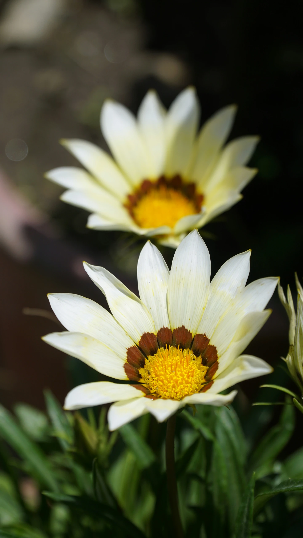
- grip width for the white petal at (x=189, y=282): 1.2 centimetres
- the green leaf at (x=230, y=467) camera range: 25.8 centimetres
- the white gazania flower at (x=164, y=333) camera distance: 23.2 centimetres
- the white gazania flower at (x=164, y=333) size along longest axis: 7.1 centimetres
